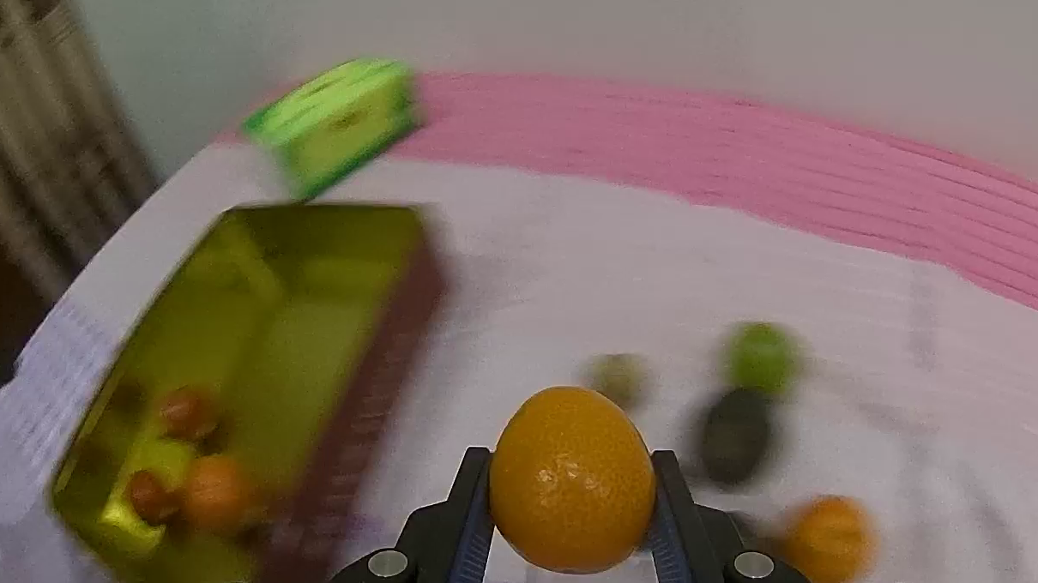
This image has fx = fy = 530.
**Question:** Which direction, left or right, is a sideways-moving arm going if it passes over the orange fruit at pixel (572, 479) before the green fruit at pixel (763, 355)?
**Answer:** right

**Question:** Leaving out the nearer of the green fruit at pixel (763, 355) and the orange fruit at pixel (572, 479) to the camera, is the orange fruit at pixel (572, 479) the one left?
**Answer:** no

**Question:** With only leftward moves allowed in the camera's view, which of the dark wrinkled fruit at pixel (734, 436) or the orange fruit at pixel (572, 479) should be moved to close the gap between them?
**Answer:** the dark wrinkled fruit

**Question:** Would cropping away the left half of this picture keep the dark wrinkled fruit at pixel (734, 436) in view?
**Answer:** yes

